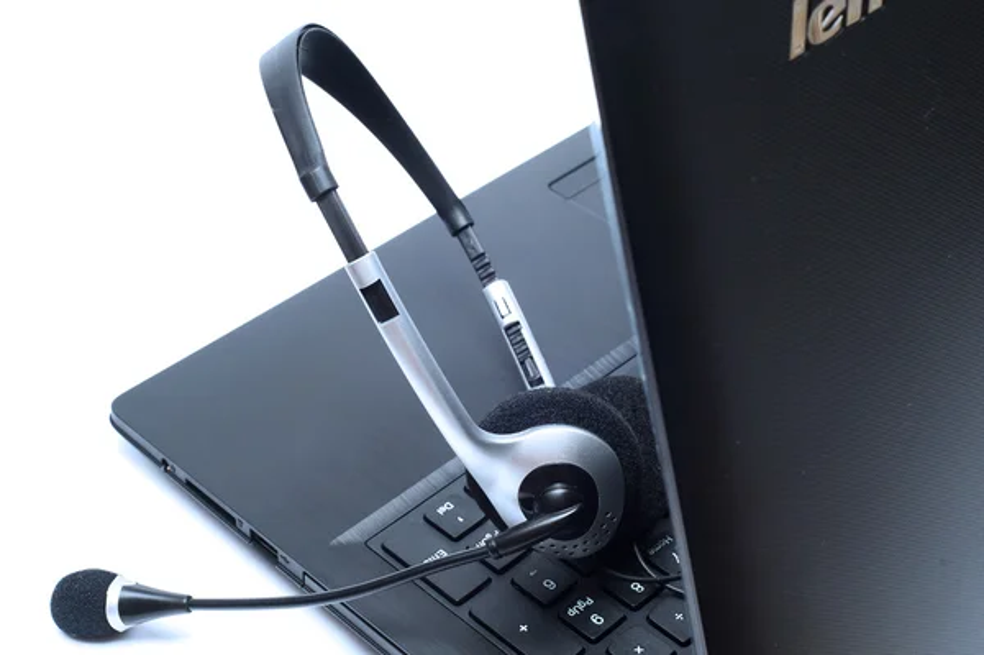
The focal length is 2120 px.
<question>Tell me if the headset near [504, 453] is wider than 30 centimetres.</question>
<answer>no</answer>
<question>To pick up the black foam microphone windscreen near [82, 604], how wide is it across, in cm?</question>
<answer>2.3 centimetres</answer>
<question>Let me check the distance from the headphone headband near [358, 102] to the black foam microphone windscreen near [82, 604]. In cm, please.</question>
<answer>19.8 centimetres</answer>
